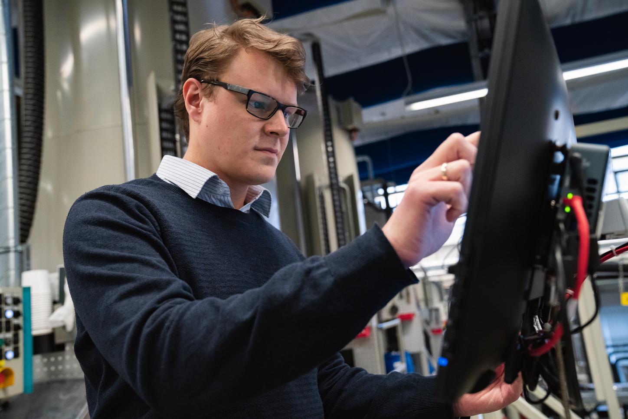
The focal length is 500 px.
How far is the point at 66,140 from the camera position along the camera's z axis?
85.0 inches

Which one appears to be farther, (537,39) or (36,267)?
(36,267)

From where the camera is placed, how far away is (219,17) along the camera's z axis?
2527mm

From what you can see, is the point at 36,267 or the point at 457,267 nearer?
the point at 457,267

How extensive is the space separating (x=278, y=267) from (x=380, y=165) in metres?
7.04

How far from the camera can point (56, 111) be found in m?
2.19

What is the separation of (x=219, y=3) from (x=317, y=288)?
237 cm

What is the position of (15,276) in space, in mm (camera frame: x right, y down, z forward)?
(-1112, 249, 1861)

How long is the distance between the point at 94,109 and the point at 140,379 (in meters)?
1.84

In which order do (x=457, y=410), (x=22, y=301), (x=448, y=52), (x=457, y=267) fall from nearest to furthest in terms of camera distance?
1. (x=457, y=267)
2. (x=457, y=410)
3. (x=22, y=301)
4. (x=448, y=52)

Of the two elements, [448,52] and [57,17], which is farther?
[448,52]

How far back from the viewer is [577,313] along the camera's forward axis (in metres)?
2.96

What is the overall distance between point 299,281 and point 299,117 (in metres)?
0.67

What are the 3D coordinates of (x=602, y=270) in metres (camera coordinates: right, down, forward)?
(1.00, 0.21, 1.73)

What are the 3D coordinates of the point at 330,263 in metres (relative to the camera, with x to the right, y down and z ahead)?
(0.02, 0.06, 0.53)

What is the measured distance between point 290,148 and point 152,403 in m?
3.22

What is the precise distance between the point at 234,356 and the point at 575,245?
0.38 metres

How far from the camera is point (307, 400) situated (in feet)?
3.01

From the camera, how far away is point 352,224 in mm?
4371

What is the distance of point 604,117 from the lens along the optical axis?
682 centimetres

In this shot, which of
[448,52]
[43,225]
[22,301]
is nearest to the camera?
[22,301]

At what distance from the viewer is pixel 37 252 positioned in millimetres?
2166

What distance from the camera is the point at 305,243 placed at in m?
4.01
